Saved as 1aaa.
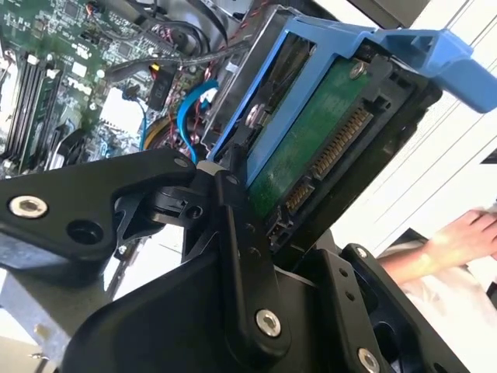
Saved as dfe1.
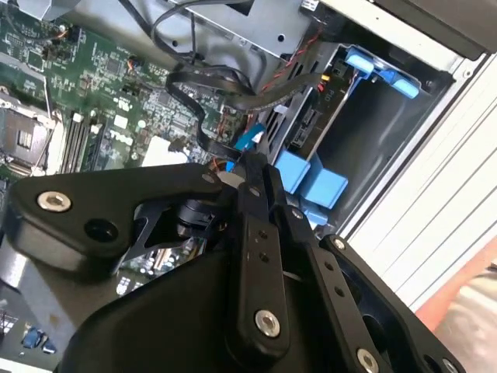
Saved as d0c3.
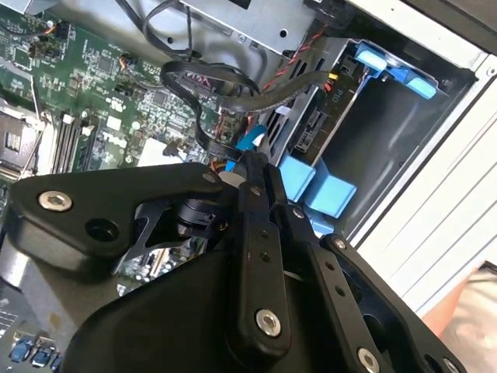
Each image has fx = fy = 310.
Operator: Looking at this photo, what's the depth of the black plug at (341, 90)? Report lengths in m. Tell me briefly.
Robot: Looks like 0.17 metres.
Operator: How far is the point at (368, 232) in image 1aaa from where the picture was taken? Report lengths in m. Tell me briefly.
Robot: Somewhere near 0.49 metres.
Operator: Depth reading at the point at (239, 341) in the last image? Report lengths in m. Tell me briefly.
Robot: 0.06 metres or so.
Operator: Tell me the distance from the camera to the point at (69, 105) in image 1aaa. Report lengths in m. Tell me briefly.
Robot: It's roughly 0.36 metres from the lens.
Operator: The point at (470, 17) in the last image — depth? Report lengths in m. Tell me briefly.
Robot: 0.14 metres, roughly.
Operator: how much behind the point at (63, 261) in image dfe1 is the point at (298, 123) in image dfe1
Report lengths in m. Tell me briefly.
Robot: Something like 0.14 metres.
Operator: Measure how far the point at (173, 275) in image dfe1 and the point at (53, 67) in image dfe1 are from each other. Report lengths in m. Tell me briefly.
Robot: About 0.34 metres.
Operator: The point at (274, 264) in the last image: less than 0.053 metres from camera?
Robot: no
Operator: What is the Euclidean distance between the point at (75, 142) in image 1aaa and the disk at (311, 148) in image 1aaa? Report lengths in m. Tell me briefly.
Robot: That's roughly 0.32 metres.
